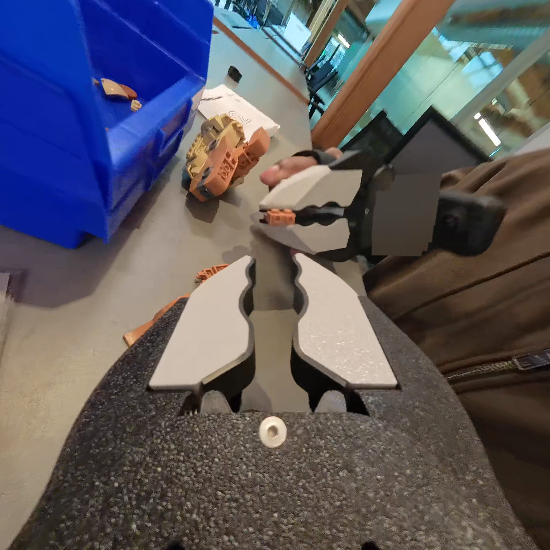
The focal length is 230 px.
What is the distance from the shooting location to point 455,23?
338.4 centimetres

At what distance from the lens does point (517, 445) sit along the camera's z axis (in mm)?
155

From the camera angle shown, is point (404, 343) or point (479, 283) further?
point (479, 283)

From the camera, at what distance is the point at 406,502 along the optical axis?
0.04 metres

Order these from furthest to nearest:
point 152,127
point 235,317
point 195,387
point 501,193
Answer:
point 501,193 → point 152,127 → point 235,317 → point 195,387

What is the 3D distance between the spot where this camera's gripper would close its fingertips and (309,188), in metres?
0.05

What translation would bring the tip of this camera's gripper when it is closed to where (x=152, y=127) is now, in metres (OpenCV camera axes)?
(-0.072, -0.078, -0.007)

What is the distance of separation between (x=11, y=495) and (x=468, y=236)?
27.8cm

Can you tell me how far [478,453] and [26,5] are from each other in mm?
158

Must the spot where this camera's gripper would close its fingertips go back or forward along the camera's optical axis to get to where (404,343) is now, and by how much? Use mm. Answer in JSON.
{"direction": "back", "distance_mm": 70}

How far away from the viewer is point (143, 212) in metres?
0.20

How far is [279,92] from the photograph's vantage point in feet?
3.90

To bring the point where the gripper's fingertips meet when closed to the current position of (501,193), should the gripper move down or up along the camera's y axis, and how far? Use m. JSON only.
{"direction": "up", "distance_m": 0.083}

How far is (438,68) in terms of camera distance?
318.3 centimetres

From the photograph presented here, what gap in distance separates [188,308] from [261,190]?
28.5 centimetres

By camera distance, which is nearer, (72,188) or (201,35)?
(72,188)

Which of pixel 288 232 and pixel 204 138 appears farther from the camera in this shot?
pixel 204 138

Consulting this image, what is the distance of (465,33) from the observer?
3266 millimetres

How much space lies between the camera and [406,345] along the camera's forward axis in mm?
74

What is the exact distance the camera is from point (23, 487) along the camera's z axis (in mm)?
90

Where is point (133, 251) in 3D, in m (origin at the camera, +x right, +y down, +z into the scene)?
(-0.105, -0.017, 0.172)

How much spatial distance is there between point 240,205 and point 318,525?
0.28 meters

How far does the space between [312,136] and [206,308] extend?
1778 millimetres

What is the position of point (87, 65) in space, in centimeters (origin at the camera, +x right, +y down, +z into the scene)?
(-5.9, -6.5, 7.2)

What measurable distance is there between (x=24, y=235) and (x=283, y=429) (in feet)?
0.60

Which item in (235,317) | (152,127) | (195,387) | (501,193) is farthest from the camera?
(501,193)

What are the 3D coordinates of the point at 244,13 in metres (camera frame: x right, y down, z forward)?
(-0.605, -5.236, 4.617)
